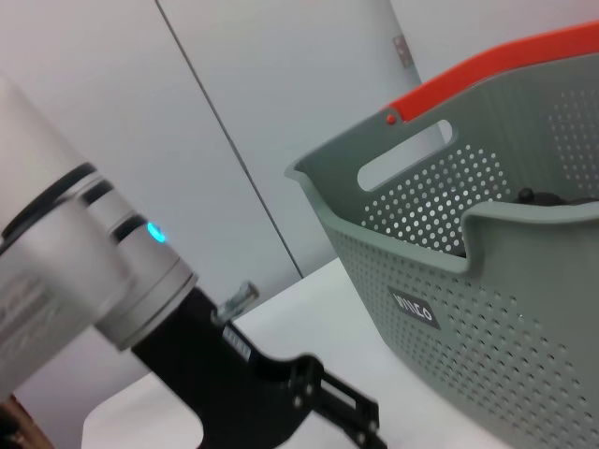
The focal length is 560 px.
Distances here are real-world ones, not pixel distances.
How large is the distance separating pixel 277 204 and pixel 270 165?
0.06 m

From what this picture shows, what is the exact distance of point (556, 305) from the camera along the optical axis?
23.7 cm

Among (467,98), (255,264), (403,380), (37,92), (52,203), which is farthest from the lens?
(255,264)

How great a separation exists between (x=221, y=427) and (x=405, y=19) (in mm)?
610

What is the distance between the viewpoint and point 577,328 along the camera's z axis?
23.5 cm

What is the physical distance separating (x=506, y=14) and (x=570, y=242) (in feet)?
1.56

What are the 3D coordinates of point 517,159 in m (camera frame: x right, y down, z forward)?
(0.212, -0.069, 0.571)

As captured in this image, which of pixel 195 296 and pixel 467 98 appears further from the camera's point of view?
pixel 467 98

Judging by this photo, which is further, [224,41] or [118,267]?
[224,41]

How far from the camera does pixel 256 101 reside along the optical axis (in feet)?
2.43

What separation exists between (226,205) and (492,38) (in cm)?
37.9

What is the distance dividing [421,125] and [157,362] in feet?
1.15

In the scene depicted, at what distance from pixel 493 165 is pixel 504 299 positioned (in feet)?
1.11

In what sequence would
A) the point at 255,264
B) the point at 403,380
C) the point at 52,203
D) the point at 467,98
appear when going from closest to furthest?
1. the point at 52,203
2. the point at 403,380
3. the point at 467,98
4. the point at 255,264

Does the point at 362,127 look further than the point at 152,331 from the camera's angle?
Yes

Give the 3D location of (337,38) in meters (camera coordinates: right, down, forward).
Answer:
(0.043, -0.252, 0.758)

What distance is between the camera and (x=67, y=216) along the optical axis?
273mm

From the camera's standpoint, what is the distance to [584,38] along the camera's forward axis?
45.7 cm

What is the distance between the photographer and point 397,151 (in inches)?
32.73

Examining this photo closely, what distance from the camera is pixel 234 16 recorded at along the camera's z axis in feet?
2.33

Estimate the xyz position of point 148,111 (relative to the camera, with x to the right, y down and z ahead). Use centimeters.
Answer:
(-19.2, -14.3, 70.0)

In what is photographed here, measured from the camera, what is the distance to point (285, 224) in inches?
30.83

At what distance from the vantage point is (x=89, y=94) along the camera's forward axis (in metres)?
0.68
